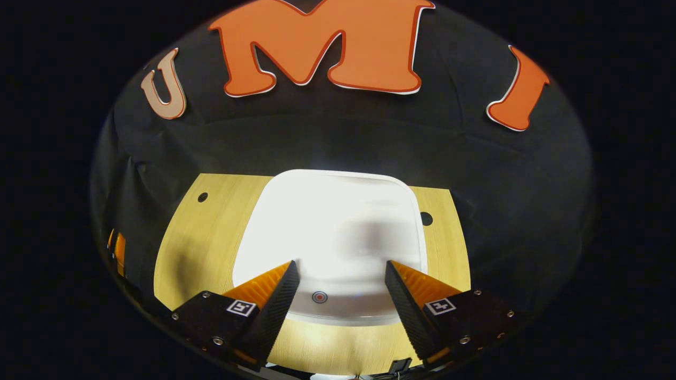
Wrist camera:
What's the camera's distance to the point at [247, 285] in centimetres? A rough figure will do. Format: JSON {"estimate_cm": 9}
Camera distance of the bin near [202, 196] in centimetres? A rough figure will do. Format: JSON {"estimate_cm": 53}
Compute the norm of the vector from the bin near [202, 196] to the point at [417, 190]. Give it in centimetres. A rough figure will do. Format: JSON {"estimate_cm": 83}
Is the point at [417, 190] more distant from the camera than 30 cm? Format: JSON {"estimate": true}
distance camera the point at [372, 143]
Give it in centimetres. A rough figure will do. Format: JSON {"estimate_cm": 36}
